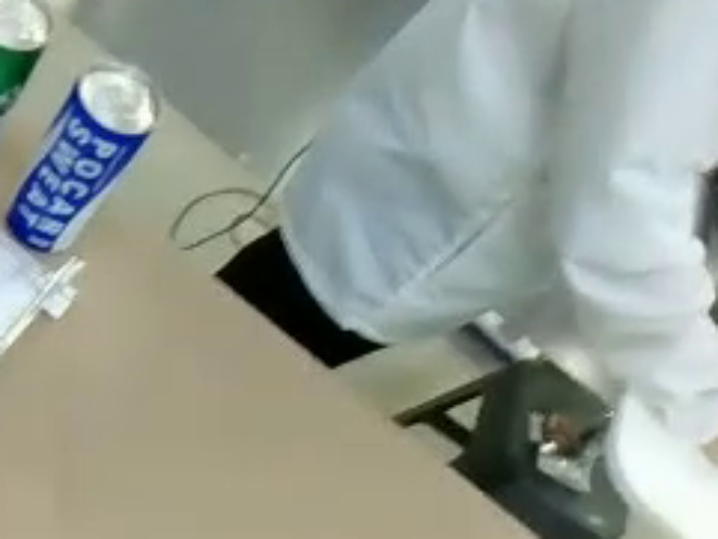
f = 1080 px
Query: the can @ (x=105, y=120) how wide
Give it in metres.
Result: 0.047 metres
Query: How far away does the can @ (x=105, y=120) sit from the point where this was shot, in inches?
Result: 22.8 inches
